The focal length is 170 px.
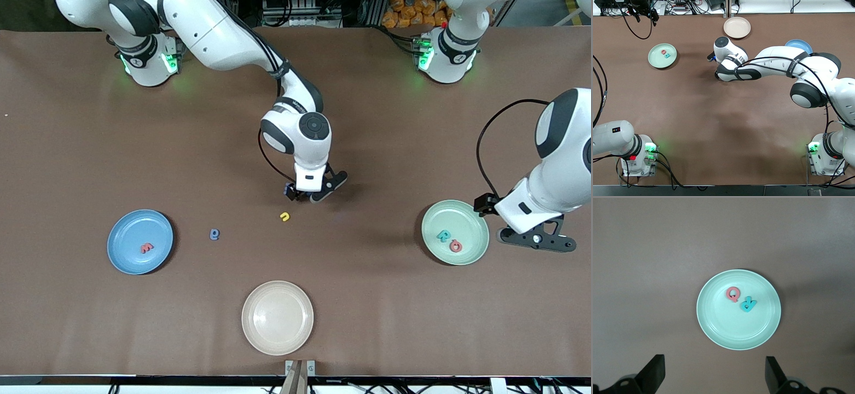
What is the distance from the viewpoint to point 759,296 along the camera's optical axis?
1.337ft

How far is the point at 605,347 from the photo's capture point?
0.509 meters

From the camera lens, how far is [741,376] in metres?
0.465

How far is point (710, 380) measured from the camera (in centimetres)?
48.2

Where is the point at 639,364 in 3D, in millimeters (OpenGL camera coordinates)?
(-252, -207, -505)

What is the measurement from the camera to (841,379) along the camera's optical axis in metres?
0.427

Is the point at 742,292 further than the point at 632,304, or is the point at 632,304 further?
the point at 632,304

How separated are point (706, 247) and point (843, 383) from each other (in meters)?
0.488

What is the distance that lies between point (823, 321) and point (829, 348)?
74mm

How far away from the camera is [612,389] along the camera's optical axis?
100 millimetres

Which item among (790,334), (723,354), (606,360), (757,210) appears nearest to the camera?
(757,210)

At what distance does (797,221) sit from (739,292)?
0.201 m

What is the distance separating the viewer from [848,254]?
369 mm

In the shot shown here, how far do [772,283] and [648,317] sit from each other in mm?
338

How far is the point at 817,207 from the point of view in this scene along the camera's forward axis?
36.0 centimetres

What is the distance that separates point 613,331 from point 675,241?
0.320 meters

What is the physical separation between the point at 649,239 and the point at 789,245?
33.3 cm

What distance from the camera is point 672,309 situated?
0.454 meters

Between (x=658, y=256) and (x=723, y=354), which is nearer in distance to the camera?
(x=658, y=256)

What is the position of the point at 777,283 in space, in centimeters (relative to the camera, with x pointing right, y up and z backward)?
(12.8, 2.9, -40.2)

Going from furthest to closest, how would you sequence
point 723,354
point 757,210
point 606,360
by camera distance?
point 606,360
point 723,354
point 757,210

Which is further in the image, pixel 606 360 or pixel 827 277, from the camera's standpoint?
pixel 606 360

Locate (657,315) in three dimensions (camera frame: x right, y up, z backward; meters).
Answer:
(-0.181, -0.053, -0.463)
